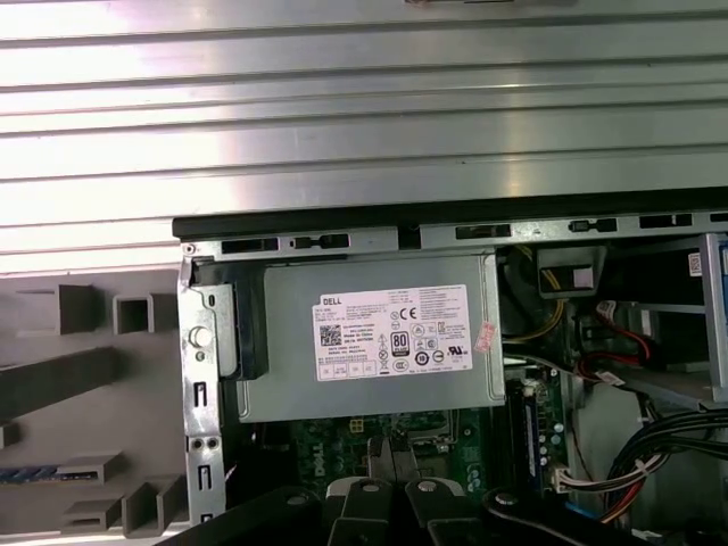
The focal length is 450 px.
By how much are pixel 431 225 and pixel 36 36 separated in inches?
15.73

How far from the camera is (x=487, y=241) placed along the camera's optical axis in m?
0.22

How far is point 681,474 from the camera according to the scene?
0.38 m

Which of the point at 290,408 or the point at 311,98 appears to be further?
the point at 311,98

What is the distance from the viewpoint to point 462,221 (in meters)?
0.22

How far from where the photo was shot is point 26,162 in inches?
14.98

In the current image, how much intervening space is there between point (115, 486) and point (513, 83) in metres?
0.48

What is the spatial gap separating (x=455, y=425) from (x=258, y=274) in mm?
223

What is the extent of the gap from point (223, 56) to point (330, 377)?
0.31m

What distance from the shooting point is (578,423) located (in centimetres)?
37.6

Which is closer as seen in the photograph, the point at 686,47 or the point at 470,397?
the point at 470,397

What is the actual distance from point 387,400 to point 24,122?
394mm

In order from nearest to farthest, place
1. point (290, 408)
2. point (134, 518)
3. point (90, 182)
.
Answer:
point (290, 408) → point (134, 518) → point (90, 182)

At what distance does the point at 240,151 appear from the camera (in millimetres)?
384

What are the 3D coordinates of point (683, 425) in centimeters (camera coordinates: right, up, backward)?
(21.4, -9.9, -29.9)

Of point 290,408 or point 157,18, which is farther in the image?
point 157,18

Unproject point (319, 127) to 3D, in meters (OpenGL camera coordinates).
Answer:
(-0.039, 0.130, -0.387)

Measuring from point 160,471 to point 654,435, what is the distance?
0.38 meters

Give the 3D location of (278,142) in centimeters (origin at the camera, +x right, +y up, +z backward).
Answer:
(-7.4, 11.6, -38.5)

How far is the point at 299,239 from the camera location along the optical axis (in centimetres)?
21.3

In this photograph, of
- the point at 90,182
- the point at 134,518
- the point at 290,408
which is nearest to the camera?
the point at 290,408

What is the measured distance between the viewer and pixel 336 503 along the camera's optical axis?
0.11 m

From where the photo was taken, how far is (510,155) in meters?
0.39
